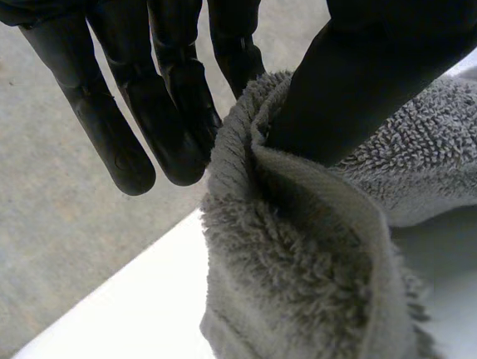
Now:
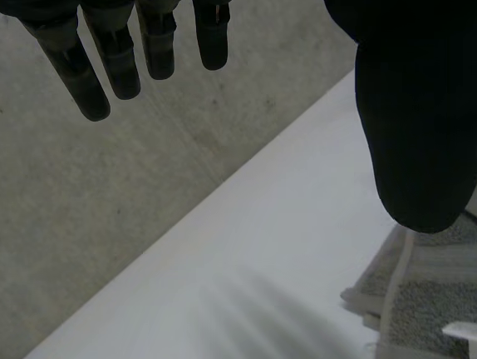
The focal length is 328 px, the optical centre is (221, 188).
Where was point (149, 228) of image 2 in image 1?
[160, 218]
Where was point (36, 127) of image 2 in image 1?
[46, 103]
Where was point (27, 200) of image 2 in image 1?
[33, 179]
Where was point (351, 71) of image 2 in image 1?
hidden
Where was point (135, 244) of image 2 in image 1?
[144, 234]
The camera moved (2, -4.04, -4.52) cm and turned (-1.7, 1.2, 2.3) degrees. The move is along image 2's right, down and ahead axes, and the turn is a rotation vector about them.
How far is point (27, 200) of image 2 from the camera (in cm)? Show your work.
Same point in image 1: (33, 179)
Lens distortion: small
With the camera's turn undone = (33, 179) rotated by (1.7, -1.2, -2.3) degrees = (23, 177)
Shift in y = 177 - 200 = -23 px
Pixels from centre = 177 - 188 = -11 px
Depth = (focal length * move down - pixels from centre * move ahead) / shift = (328 * (-4.04) - (-11) * (-4.52)) / (-23) = (-1325.12 - 49.72) / (-23) = -1374.84 / (-23) = 59.8 cm
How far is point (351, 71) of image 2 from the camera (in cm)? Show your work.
Same point in image 1: hidden, so can't triangulate
Depth by eye: about 84.4 cm
